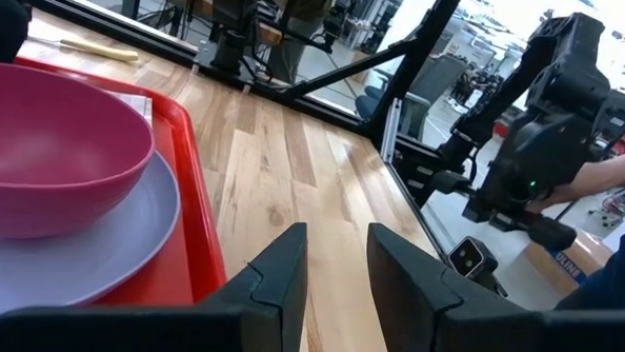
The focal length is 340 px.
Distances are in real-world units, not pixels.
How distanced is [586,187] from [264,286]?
0.55m

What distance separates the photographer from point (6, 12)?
248 mm

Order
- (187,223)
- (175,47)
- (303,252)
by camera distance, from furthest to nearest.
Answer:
(175,47) → (187,223) → (303,252)

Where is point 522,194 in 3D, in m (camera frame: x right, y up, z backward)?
(0.278, -0.025, -0.450)

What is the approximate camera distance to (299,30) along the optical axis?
6.060ft

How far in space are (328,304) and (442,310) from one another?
0.28 meters

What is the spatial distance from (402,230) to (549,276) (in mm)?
2965

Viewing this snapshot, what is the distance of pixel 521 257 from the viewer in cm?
293.3

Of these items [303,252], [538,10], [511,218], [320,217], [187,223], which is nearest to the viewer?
[303,252]

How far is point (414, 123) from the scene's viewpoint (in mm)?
2517

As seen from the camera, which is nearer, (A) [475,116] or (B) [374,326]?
(B) [374,326]

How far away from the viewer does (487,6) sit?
4.38m

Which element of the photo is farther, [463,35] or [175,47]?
[463,35]

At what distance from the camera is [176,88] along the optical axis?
1.926 feet

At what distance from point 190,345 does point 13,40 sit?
0.34 metres

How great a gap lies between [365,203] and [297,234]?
0.44 metres

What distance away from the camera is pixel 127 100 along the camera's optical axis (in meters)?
0.44

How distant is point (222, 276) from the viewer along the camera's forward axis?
0.26m

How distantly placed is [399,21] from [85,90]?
5387 millimetres

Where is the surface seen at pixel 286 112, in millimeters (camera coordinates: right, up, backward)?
(-55, 136, -732)

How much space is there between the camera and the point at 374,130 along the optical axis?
0.81m

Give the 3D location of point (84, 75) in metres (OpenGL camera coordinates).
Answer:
(-0.299, 0.132, -0.443)

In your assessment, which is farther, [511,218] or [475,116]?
[475,116]
